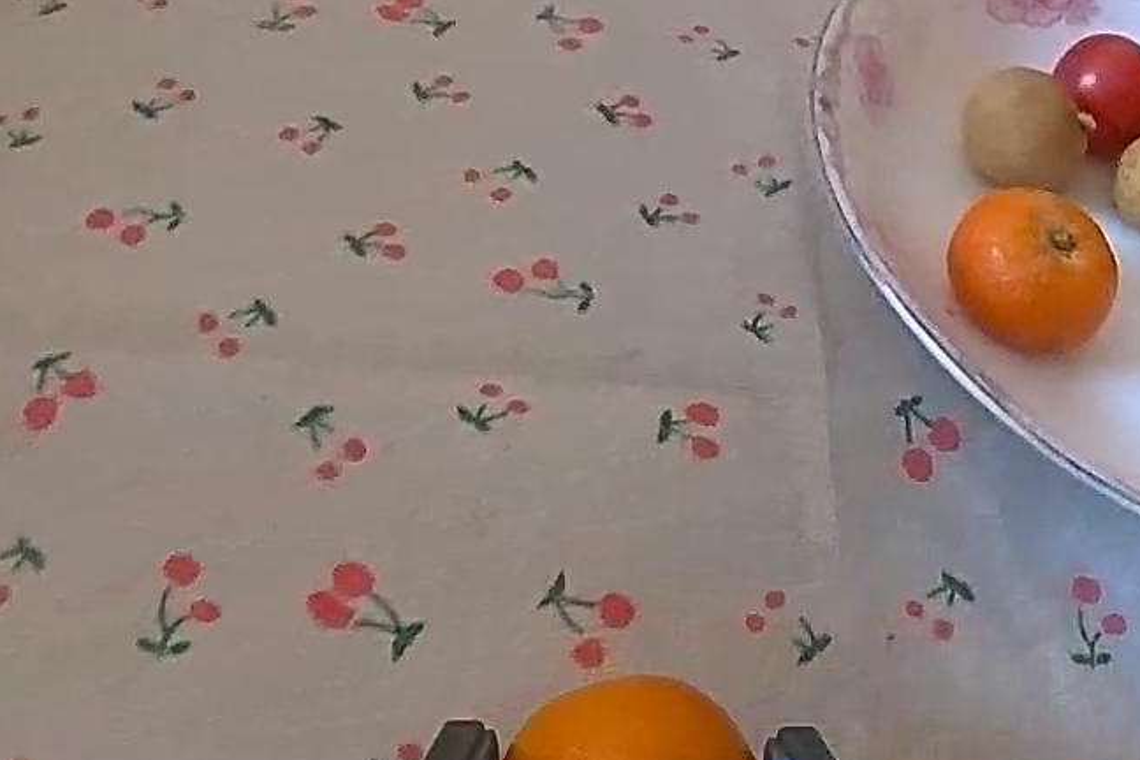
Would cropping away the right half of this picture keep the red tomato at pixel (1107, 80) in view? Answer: No.
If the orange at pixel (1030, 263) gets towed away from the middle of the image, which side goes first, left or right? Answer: Right.
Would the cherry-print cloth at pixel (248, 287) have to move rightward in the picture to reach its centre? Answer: Yes.
